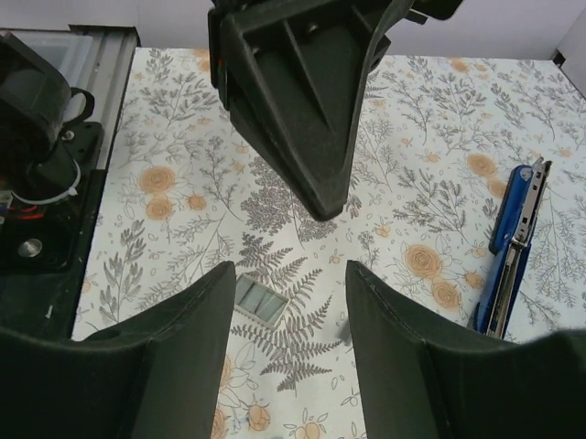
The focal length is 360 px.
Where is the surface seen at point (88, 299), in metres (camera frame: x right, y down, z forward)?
(-0.185, 0.069, 0.322)

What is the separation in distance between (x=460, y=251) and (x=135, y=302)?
1.092 ft

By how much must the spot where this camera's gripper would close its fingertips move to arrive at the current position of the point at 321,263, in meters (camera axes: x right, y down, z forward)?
(0.030, 0.022, 0.216)

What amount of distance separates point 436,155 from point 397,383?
44.5 centimetres

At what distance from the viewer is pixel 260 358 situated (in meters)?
0.31

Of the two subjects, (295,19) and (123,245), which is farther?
(123,245)

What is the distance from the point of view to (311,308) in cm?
33.8

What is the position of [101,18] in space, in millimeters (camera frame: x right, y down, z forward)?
(-288, -307, 533)

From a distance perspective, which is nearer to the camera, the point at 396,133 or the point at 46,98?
the point at 46,98

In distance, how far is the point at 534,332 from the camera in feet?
1.14

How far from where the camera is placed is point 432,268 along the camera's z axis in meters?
0.38

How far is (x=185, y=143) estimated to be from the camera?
43.8 cm

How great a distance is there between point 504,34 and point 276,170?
672 millimetres

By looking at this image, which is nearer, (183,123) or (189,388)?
(189,388)

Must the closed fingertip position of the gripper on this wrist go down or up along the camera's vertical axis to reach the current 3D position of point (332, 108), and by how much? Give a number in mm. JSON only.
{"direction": "up", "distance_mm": 69}

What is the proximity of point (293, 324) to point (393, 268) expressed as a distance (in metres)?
0.12

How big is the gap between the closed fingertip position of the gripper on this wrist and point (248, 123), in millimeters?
75

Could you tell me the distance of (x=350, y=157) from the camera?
155 millimetres

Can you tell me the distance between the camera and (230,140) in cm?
44.7

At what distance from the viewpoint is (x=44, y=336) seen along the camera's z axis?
11.93 inches

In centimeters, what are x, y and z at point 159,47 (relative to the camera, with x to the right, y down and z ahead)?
(-21.6, -28.5, 57.7)

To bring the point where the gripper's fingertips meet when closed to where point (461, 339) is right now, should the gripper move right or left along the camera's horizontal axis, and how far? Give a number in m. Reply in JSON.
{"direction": "right", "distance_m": 0.034}

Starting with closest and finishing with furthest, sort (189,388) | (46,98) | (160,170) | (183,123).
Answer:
(189,388) → (46,98) → (160,170) → (183,123)

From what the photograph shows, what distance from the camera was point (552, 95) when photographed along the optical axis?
57.1cm

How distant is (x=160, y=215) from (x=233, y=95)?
23.5 cm

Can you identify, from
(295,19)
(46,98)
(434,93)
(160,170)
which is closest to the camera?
(295,19)
